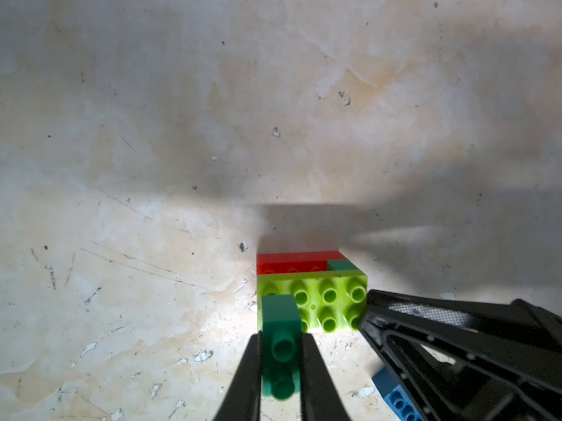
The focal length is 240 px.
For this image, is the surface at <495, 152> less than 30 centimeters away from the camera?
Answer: yep
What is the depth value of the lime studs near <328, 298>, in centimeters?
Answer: 13.2 centimeters
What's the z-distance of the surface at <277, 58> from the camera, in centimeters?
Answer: 16.3 centimeters
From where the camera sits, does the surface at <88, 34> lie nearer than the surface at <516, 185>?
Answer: yep
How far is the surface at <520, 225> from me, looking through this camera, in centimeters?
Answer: 19.5 centimeters
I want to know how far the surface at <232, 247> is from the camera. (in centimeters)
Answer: 17.4 centimeters
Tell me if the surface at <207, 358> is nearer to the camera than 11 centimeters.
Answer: nope
